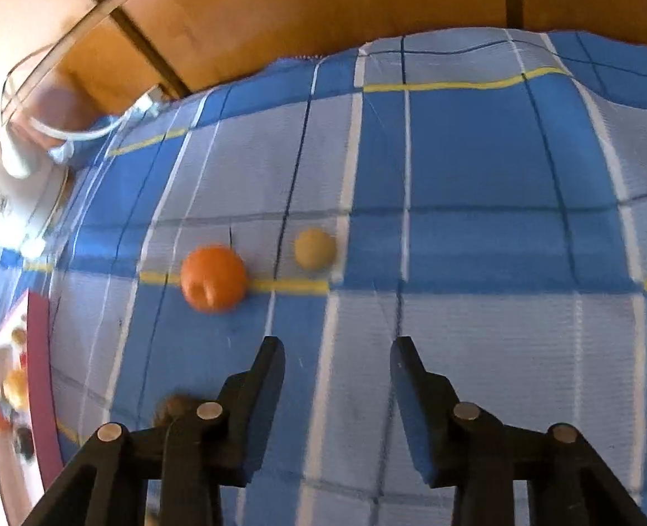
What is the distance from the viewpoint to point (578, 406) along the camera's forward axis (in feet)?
0.396

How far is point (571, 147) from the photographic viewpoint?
16.1 cm

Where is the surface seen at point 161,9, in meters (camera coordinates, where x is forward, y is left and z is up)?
(0.253, 0.173, 0.262)

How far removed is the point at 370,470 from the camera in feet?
0.479

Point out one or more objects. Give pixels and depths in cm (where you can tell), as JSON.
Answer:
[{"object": "tan fruit", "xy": [315, 248], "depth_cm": 18.9}, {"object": "dark fruit", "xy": [172, 408]}]

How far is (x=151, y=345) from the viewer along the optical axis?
8.83 inches

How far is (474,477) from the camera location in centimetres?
5.4

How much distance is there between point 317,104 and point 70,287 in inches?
12.05

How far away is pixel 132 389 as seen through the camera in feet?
0.705

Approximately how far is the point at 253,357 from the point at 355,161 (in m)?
0.141

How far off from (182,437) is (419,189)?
0.178m

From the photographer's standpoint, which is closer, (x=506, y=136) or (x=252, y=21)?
(x=506, y=136)

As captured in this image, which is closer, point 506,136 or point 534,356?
point 534,356

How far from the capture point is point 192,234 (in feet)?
0.817

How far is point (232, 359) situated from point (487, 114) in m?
0.231

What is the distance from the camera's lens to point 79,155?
0.429 m

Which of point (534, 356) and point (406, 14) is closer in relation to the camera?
point (534, 356)

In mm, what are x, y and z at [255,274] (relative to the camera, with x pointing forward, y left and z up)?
(215, 43, -7)
